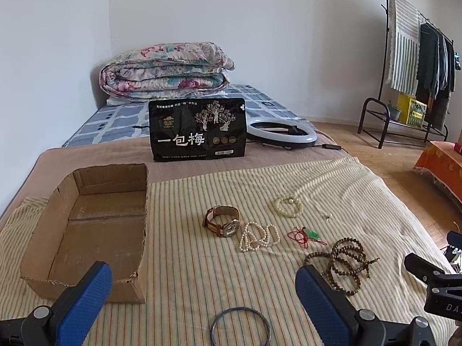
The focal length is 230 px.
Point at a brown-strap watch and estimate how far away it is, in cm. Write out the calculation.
Position in the image: (226, 230)
Endpoints: (203, 221), (239, 221)
Size in the image = 239 - 203 = 36 px
Physical size ≈ 5.7 cm
Depth = focal length × physical size / size in the image = 230 × 5.7 / 36 = 36.4 cm
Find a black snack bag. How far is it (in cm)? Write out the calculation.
Position in the image: (207, 128)
Endpoints: (149, 131), (246, 126)
Size in the image = √((246 - 149)² + (131 - 126)²) = 97 px
Physical size ≈ 23.6 cm
Depth = focal length × physical size / size in the image = 230 × 23.6 / 97 = 56.0 cm
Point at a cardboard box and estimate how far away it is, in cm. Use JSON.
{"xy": [93, 218], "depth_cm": 38.3}
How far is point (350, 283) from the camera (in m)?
0.27
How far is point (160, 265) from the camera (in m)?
0.32
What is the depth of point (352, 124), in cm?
189.9
